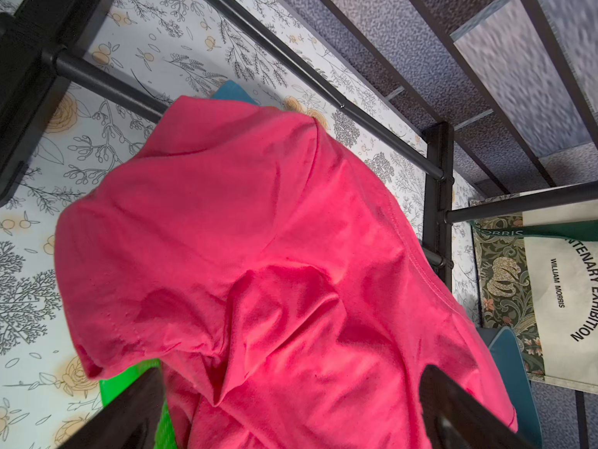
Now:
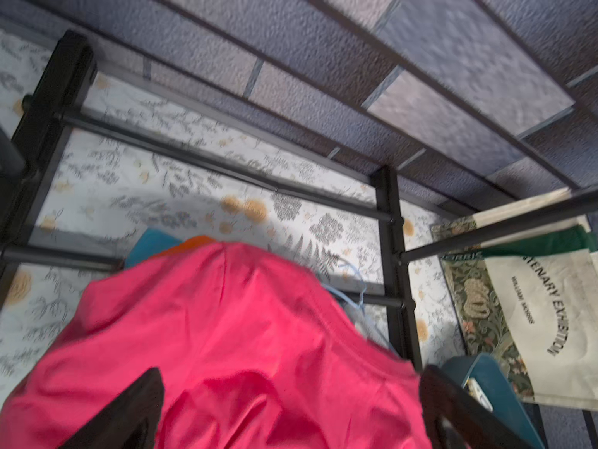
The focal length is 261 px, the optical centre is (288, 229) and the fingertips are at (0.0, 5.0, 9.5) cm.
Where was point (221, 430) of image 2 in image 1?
[288, 317]
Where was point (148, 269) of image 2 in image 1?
[239, 111]
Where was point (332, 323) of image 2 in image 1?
[407, 242]
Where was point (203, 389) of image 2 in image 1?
[269, 274]
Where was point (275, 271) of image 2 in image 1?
[356, 170]
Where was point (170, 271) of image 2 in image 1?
[263, 122]
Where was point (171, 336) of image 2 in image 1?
[260, 193]
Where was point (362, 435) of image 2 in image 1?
[432, 356]
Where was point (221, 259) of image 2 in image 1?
[312, 132]
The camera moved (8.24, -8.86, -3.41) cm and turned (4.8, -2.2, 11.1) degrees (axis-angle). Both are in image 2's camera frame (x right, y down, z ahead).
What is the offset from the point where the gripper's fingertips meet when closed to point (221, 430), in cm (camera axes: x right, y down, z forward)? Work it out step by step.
In image 1: (288, 317)
Lens distortion: small
With the camera's turn undone = (288, 317) rotated by (-4.8, 2.2, -11.1) degrees = (318, 339)
Parallax in x = 318 − 221 = 97 px
Pixels from centre = 318 − 288 = 30 px
Depth = (focal length × move right − pixels from centre × move ahead) ÷ parallax = (261 × 8.24 − 30 × (-3.41)) ÷ 97 = (2150.64 − (-102.3)) ÷ 97 = 2252.94 ÷ 97 = 23.2 cm
Right of the camera ≈ -6.0 cm
Down from the camera ≈ 16.7 cm
Offset = (right, down, depth) − fingertips = (-6.0, 16.7, 23.2) − (0.0, 5.0, 9.5) = (-6.0, 11.7, 13.7) cm
If I closed now, would that point be between the fingertips? no
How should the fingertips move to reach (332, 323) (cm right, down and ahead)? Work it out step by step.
In image 1: (407, 242)
Lens distortion: small
With the camera's turn undone = (407, 242) rotated by (-4.8, 2.2, -11.1) degrees = (422, 240)
Parallax in x = 422 − 332 = 90 px
Pixels from centre = 422 − 288 = 134 px
Depth = (focal length × move right − pixels from centre × move ahead) ÷ parallax = (261 × 8.24 − 134 × (-3.41)) ÷ 90 = (2150.64 − (-456.94)) ÷ 90 = 2607.58 ÷ 90 = 29.0 cm
Right of the camera ≈ 4.9 cm
Down from the camera ≈ 9.8 cm
Offset = (right, down, depth) − fingertips = (4.9, 9.8, 29.0) − (0.0, 5.0, 9.5) = (4.9, 4.8, 19.5) cm
If I closed now, would that point be between the fingertips? no
